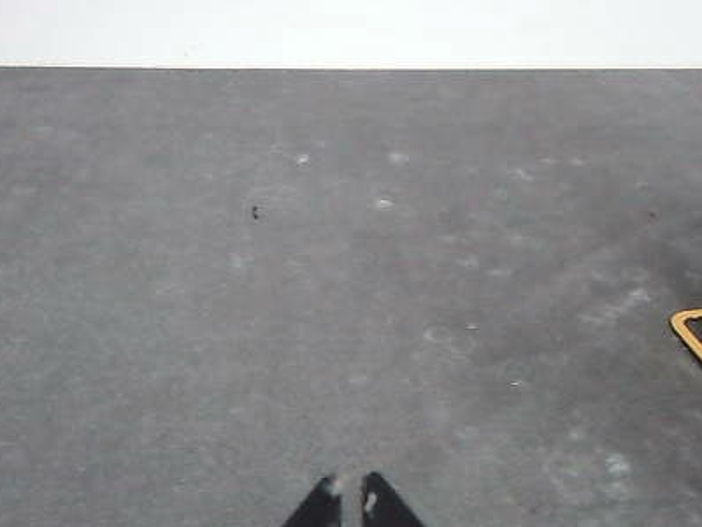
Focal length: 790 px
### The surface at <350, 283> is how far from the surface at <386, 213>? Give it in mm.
84 mm

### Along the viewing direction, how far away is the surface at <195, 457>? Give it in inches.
11.5 in

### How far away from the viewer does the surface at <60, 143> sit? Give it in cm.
55.4 cm

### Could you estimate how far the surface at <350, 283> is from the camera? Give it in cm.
40.1 cm

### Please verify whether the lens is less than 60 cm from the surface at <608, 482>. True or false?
True

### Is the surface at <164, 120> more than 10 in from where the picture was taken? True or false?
True

